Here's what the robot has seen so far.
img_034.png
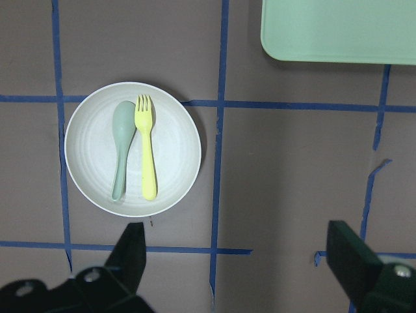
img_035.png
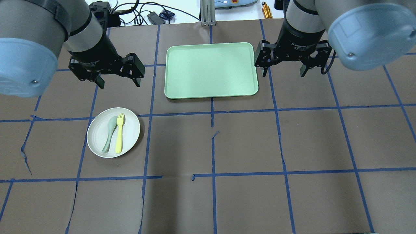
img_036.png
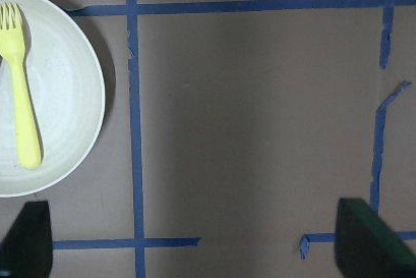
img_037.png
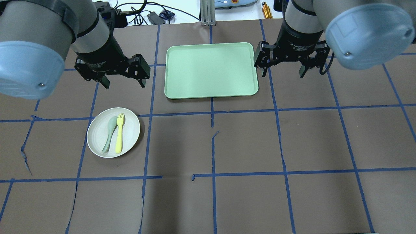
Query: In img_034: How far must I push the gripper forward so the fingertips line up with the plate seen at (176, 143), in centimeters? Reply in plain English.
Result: About 30.9 centimetres.
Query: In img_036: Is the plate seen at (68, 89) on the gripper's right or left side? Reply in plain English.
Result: Left!
